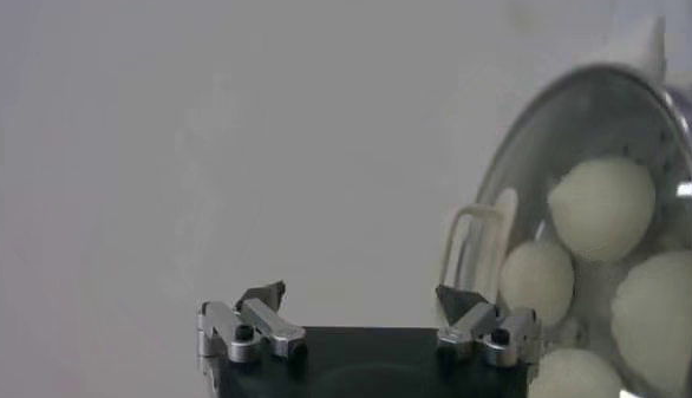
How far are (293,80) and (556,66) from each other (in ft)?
1.31

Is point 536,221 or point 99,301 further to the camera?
point 99,301

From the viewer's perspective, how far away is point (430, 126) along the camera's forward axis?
22.61 inches

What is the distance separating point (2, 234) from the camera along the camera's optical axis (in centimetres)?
54.0

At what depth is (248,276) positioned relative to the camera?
0.56 metres

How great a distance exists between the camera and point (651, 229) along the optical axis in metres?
0.26

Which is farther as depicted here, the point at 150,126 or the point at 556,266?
the point at 150,126

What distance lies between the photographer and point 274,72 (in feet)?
1.78

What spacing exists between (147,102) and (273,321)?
0.48 metres

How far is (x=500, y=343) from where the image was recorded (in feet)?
0.49

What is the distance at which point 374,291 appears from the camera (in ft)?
1.93

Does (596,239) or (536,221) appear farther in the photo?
(536,221)

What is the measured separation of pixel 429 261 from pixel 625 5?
1.640 ft

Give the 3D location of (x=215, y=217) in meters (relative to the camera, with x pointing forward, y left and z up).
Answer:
(0.548, 0.184, -0.026)

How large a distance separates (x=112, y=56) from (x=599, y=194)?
594mm

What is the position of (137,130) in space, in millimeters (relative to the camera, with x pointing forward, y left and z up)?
(531, 287, 94)

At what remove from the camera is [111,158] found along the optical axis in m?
0.53
